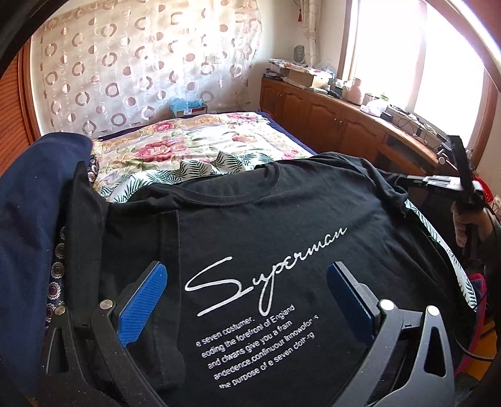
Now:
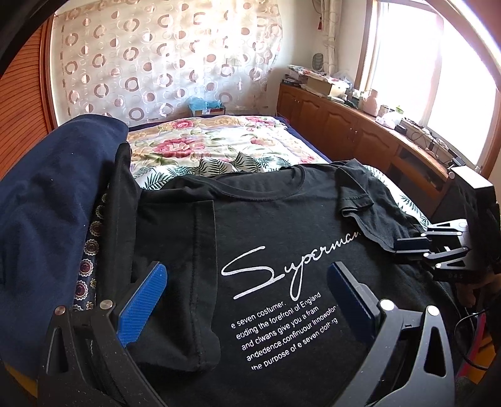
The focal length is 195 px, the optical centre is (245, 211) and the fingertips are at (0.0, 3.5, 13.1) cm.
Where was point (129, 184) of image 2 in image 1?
[90, 201]
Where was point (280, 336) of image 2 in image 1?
[249, 354]
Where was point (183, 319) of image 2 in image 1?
[145, 339]
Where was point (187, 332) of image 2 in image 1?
[149, 351]
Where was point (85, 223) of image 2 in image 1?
[49, 246]
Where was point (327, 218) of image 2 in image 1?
[303, 220]
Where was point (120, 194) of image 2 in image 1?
[80, 214]
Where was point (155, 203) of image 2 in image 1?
[121, 217]
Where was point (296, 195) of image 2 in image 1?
[268, 196]
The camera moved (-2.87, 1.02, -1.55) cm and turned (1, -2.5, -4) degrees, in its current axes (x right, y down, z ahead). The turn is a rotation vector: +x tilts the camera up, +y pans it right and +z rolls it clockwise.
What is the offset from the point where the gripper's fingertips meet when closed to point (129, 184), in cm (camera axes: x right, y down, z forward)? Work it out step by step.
In image 1: (90, 201)
Lens distortion: too large to triangulate
Depth ≈ 16.4 cm
Right of the camera ≈ -11.4 cm
Down from the camera ≈ -2.6 cm
From the fingertips = (right, down, depth) - fingertips = (-11.4, -2.6, 16.4) - (0.0, 3.5, 13.1) = (-11.4, -6.1, 3.3) cm
Would closing now pinch that exact spot? no
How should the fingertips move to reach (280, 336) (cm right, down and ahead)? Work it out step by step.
In image 1: (249, 354)
Lens distortion: too large to triangulate
Depth ≈ 13.4 cm
Right of the camera ≈ 2.9 cm
Down from the camera ≈ 10.3 cm
From the fingertips = (right, down, depth) - fingertips = (2.9, 10.3, 13.4) - (0.0, 3.5, 13.1) = (2.9, 6.8, 0.3) cm
Would closing now pinch that exact spot? no
